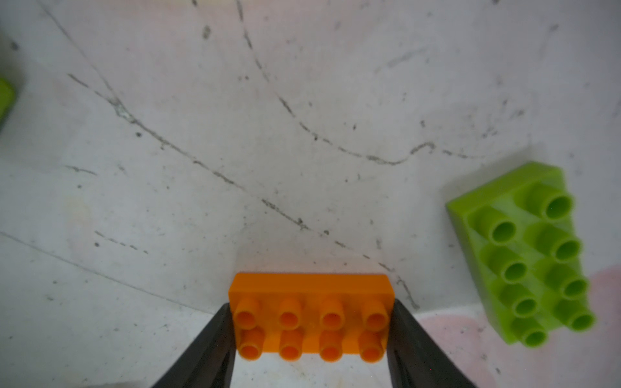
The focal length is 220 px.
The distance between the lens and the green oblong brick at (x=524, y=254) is 77 mm.
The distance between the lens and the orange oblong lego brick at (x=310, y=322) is 85 mm.
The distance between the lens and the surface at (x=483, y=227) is 71 mm.
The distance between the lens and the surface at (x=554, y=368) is 106 mm.
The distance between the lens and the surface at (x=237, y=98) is 71 mm.
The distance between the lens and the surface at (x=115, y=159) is 78 mm.
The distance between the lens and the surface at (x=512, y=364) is 106 mm.
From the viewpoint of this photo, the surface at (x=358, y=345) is 88 mm away.
